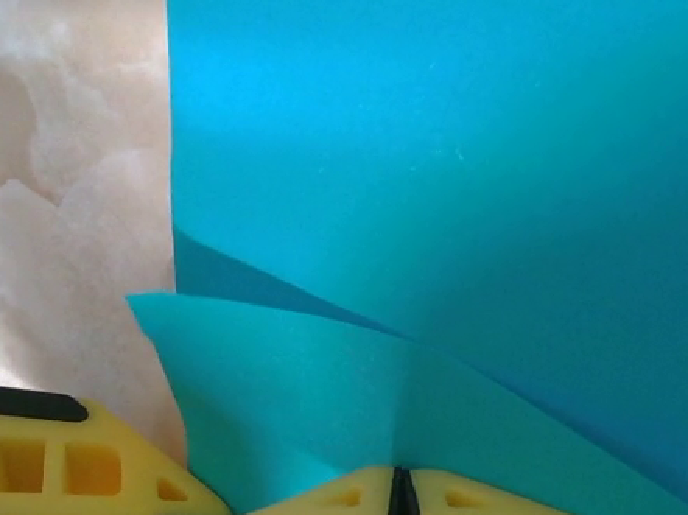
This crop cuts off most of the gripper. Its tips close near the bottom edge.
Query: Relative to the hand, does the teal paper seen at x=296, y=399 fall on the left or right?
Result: Relative to the end effector, the teal paper seen at x=296, y=399 falls on the left.
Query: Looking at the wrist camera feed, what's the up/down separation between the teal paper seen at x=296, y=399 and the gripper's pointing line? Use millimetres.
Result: To line the gripper up with the teal paper seen at x=296, y=399 in its own frame, it must move 9 mm up.
